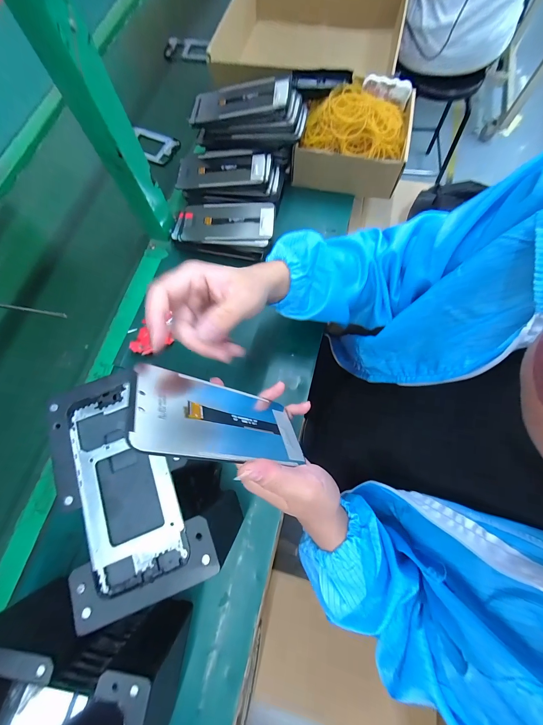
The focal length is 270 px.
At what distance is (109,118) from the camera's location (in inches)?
12.60

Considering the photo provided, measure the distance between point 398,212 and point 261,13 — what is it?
26.96 inches

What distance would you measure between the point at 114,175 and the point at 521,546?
0.573 m

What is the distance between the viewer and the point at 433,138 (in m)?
1.618

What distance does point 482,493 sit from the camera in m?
0.200

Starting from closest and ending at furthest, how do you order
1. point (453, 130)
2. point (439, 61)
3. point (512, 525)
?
point (512, 525) < point (439, 61) < point (453, 130)

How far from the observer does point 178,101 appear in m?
0.798

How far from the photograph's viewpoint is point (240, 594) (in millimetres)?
339

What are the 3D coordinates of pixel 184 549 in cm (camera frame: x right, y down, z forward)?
(-6.9, 14.8, 21.4)

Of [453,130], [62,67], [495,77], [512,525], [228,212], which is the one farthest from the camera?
[495,77]

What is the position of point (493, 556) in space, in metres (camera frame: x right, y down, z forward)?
(0.136, 0.119, 0.168)

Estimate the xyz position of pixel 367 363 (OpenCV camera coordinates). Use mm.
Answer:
(137, 1, 392)

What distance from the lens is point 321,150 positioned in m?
0.472

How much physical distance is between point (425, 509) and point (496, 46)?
1.740 meters

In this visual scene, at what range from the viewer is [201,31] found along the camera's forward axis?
34.86 inches

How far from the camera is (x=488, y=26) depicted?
1.019 metres

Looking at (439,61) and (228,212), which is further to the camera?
(439,61)

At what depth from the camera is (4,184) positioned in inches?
22.18

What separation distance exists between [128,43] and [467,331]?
50.04 inches

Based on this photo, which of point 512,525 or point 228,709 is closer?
point 512,525

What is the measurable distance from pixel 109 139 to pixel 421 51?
4.309ft

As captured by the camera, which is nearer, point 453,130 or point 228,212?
point 228,212

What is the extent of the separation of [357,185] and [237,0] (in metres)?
0.543
